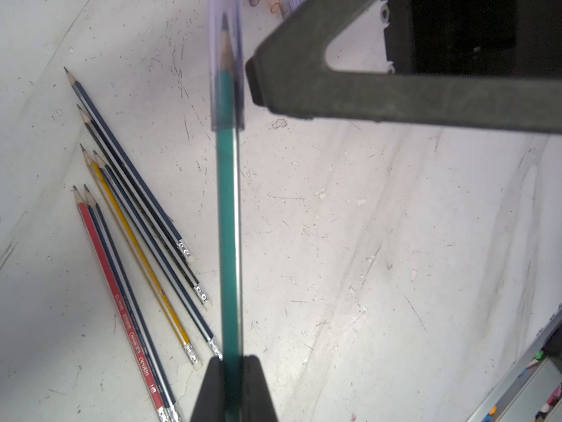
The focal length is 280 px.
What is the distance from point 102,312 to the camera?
0.626ft

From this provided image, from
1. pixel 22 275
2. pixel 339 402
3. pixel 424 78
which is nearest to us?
pixel 424 78

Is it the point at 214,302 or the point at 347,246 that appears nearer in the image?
the point at 214,302

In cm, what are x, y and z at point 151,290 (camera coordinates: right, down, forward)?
(-10.1, 5.8, 20.3)

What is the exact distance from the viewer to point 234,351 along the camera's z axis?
0.283 feet

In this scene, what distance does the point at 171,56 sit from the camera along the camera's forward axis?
24.2cm

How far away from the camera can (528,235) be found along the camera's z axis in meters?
0.31

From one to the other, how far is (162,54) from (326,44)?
230 millimetres

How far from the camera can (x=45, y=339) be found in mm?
177

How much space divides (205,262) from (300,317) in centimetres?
8.8

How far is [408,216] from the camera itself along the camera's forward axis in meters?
0.28

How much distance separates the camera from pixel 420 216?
282 mm

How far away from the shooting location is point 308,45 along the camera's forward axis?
6.7 cm

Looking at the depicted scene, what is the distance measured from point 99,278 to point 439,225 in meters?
0.30

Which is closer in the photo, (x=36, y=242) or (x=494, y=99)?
(x=494, y=99)

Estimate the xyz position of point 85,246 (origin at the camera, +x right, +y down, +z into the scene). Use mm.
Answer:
(-151, 26, 195)

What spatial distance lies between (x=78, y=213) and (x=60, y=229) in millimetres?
17

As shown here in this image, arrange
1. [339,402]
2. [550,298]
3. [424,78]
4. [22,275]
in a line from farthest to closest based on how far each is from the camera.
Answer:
[550,298] > [339,402] > [22,275] > [424,78]

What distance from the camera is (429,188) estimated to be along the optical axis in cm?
29.0

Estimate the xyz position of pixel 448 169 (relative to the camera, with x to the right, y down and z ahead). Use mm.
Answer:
(157, -37, 300)

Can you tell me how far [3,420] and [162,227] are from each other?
6.39 inches

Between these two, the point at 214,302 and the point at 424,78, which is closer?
the point at 424,78

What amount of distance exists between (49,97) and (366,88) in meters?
0.26
